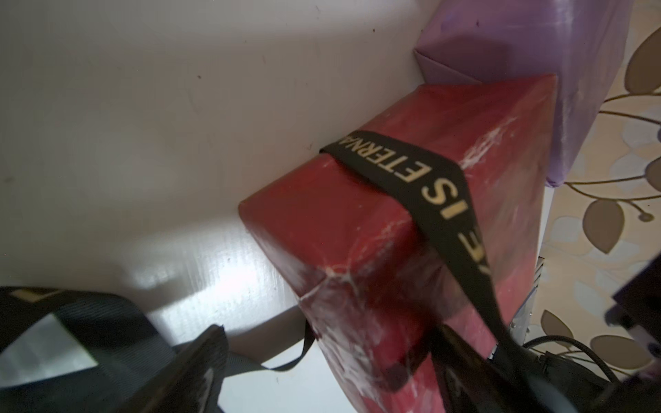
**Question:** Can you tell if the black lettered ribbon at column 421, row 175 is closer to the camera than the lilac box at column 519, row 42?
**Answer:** Yes

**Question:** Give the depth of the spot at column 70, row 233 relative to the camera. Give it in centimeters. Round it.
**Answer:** Roughly 8 centimeters.

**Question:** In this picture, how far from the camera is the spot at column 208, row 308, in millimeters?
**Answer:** 114 millimeters from the camera.

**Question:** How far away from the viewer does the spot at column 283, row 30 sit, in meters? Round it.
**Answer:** About 0.10 meters from the camera.

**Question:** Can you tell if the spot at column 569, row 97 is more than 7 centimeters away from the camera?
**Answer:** Yes

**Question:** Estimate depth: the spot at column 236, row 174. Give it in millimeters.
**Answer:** Around 108 millimeters.

